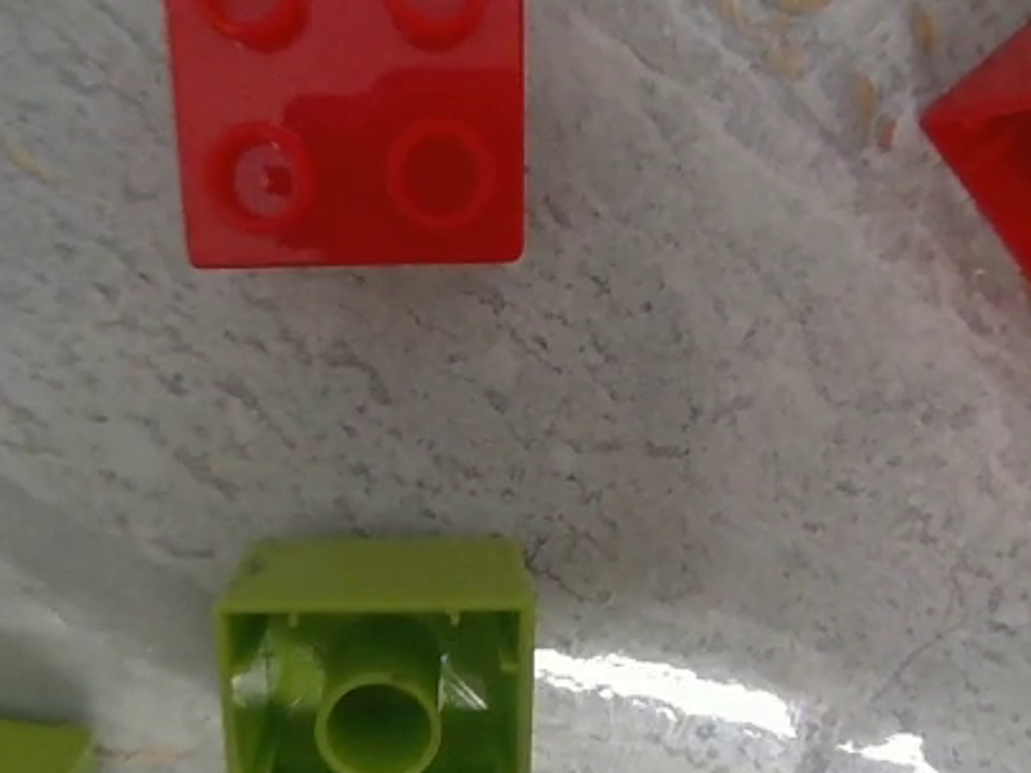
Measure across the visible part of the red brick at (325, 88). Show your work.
Actual span ≈ 3.1 cm
Edges: (173, 88), (525, 88)
Apparent span = 525 − 173 = 352 px
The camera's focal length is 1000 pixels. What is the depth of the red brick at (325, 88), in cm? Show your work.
Distance = focal length × actual span / apparent span = 1000 × 3.1 / 352 = 8.8 cm
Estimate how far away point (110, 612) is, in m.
0.123
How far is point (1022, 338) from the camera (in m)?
0.115
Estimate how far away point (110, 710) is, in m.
0.127
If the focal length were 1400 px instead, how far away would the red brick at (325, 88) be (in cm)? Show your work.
Distance = focal length × actual span / apparent span = 1400 × 3.1 / 352 = 12.3 cm
